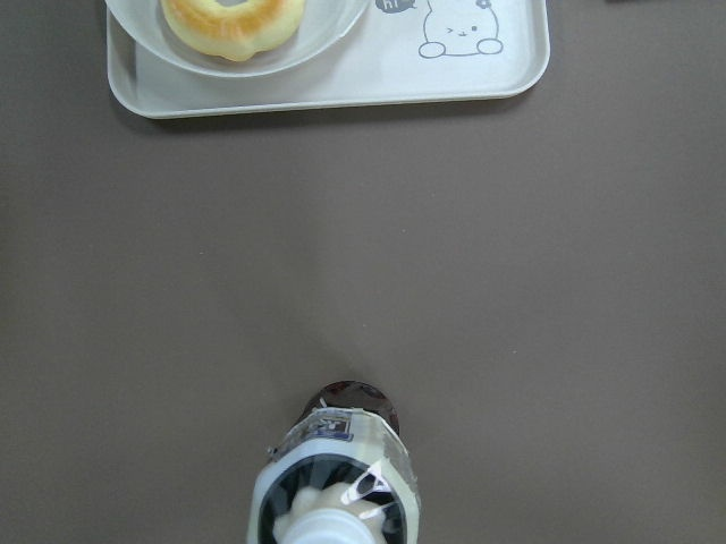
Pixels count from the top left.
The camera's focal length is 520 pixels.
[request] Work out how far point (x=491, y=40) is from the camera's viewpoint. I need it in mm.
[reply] 375
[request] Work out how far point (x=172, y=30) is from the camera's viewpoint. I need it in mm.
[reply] 369
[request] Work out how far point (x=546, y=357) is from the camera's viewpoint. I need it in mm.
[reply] 357
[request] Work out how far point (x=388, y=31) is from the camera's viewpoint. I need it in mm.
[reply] 375
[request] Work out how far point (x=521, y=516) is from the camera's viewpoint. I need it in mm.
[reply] 348
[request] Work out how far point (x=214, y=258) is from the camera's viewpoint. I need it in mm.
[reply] 364
